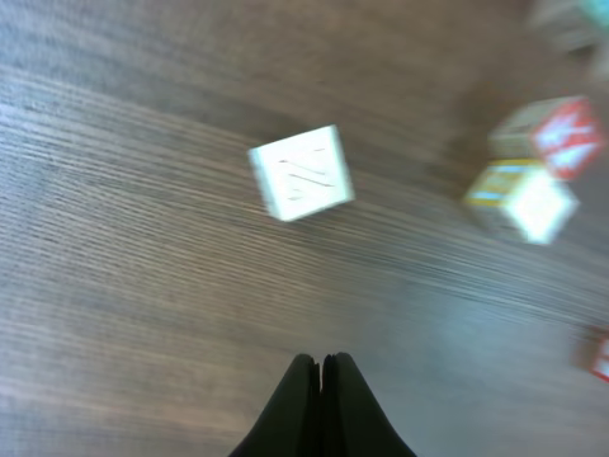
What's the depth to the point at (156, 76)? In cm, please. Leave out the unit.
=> 17.6
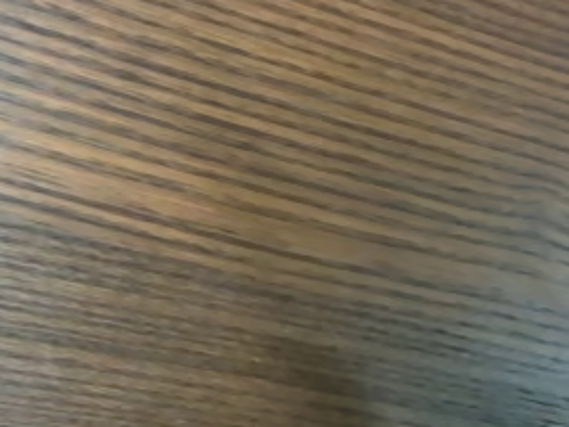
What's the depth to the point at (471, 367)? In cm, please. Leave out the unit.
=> 12.8
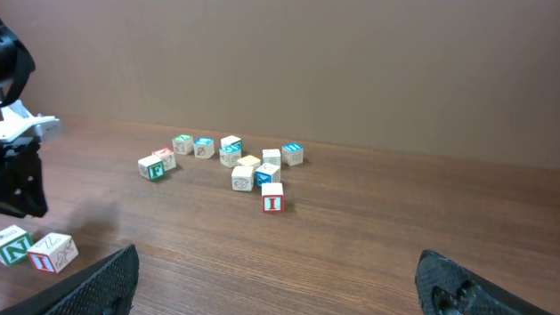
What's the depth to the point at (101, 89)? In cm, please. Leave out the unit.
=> 74.7
